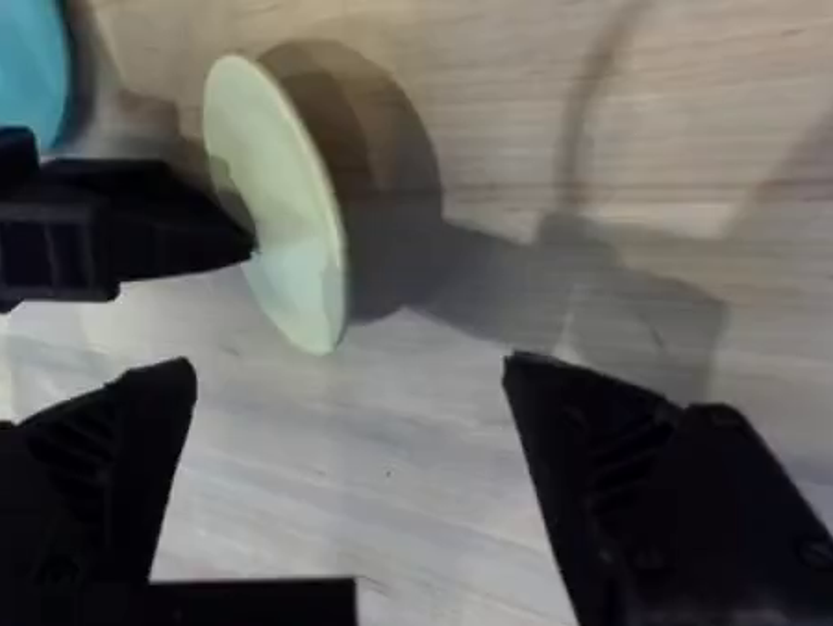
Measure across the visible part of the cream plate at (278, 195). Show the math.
Real size ≈ 10.9 cm
Opposite edges: (228, 56), (331, 352)
Size in pixels = √((331 − 228)² + (352 − 56)²) = 313 px
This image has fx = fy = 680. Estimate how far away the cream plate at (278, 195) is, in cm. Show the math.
Distance = focal length × real size / size in pixels = 680 × 10.9 / 313 = 23.7 cm
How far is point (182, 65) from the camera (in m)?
0.290
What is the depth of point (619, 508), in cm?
12.2
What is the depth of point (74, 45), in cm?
32.4
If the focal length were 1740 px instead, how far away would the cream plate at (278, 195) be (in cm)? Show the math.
Distance = focal length × real size / size in pixels = 1740 × 10.9 / 313 = 60.6 cm
